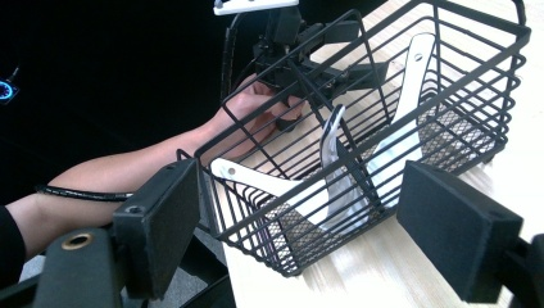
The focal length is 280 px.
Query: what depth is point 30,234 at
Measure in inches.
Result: Measured from the camera, point 30,234 is 13.1 in away.
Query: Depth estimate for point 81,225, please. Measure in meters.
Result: From the lens, point 81,225 is about 0.349 m away.
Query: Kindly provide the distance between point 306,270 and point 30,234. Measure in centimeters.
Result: As the crow flies, point 306,270 to point 30,234 is 33.0 cm.
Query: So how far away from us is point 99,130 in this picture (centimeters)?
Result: Looking through the camera, point 99,130 is about 113.2 cm away.
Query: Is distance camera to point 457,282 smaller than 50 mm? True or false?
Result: false
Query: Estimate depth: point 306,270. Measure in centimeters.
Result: The distance from the camera to point 306,270 is 26.0 cm.
